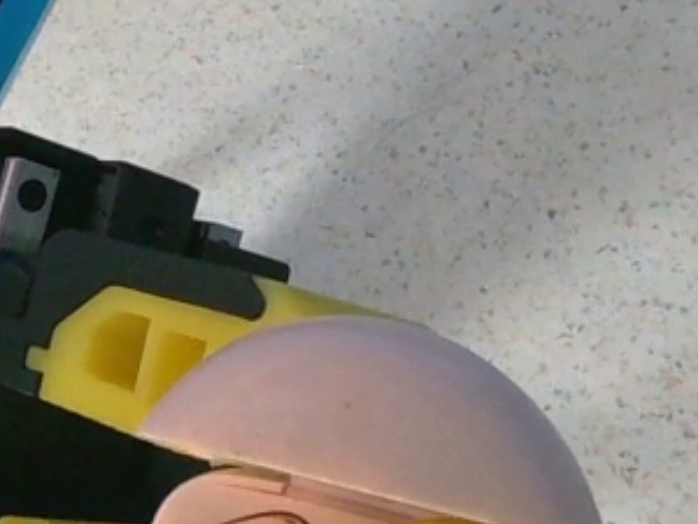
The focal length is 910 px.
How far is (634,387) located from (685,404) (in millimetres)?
17

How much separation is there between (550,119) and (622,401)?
0.114 meters

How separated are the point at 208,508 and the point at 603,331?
0.270 meters

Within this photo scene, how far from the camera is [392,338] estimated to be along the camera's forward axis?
0.091m

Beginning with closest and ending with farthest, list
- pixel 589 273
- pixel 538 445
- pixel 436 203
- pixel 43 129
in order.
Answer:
pixel 538 445 → pixel 589 273 → pixel 436 203 → pixel 43 129

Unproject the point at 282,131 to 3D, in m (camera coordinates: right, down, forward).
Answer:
(-0.034, -0.065, 0.455)

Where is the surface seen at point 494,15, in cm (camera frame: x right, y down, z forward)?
(6.2, -10.7, 40.3)

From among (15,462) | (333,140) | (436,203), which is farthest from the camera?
(333,140)

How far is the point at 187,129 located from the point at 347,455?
0.427 meters

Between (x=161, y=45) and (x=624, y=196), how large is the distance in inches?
11.18

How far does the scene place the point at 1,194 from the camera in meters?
0.154

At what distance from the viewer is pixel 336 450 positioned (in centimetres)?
8.5

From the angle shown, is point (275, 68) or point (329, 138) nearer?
point (329, 138)

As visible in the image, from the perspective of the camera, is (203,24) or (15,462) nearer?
(15,462)

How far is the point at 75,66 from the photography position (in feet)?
1.841

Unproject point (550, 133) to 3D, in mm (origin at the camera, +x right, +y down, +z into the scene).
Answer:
(79, -51, 378)

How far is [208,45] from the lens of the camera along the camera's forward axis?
497 mm

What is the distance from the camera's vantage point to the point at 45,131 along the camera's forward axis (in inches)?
22.20

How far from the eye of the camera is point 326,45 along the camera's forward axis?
0.450 meters

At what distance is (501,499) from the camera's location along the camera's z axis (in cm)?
8.4

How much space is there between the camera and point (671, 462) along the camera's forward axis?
1.080 feet

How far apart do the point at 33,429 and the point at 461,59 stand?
0.992 ft

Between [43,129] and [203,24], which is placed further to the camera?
[43,129]
